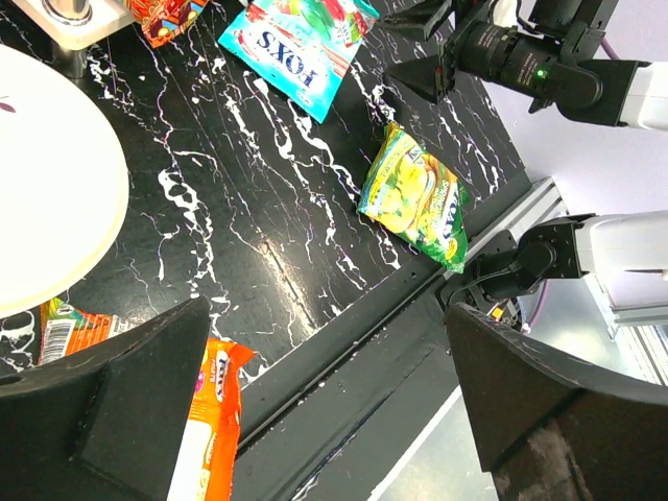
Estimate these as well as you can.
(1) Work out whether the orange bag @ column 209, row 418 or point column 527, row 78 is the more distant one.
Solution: Point column 527, row 78.
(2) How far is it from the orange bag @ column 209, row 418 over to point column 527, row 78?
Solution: Approx. 44.0 cm.
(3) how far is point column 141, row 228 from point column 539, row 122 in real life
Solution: Approx. 66.7 cm.
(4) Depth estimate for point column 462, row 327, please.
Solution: Approx. 13.3 cm.
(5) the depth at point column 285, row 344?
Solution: Approx. 38.6 cm.
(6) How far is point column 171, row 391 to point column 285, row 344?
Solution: Approx. 27.9 cm.
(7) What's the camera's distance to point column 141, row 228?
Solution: Approx. 33.9 cm.
